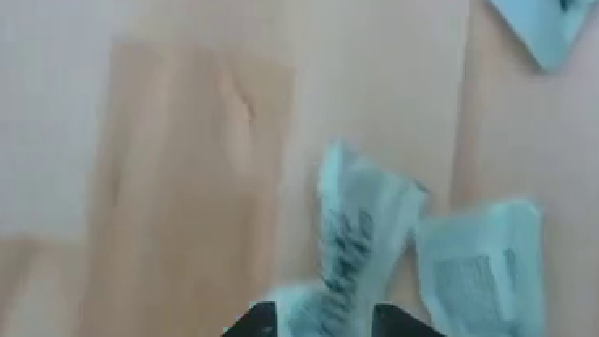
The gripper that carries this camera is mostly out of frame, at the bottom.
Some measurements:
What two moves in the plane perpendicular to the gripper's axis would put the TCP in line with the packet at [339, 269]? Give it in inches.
0.2 inches right; 0.2 inches up

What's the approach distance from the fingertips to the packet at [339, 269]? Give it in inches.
roughly 0.7 inches

